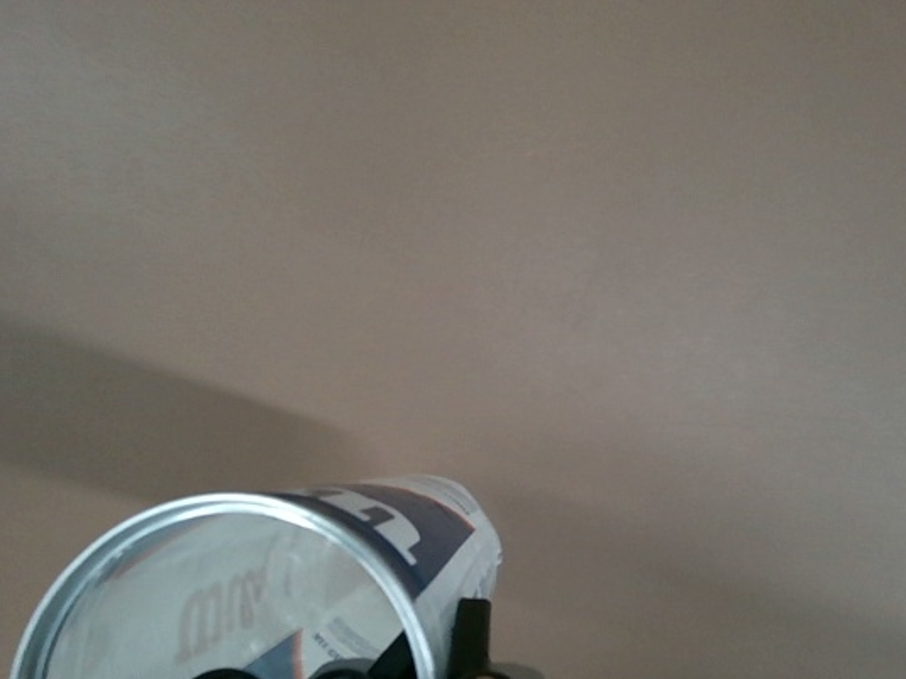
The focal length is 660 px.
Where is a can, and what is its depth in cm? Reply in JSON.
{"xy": [271, 585], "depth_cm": 21.6}
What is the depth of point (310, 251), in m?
0.39
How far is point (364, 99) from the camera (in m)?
0.38
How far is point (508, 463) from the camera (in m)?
0.44
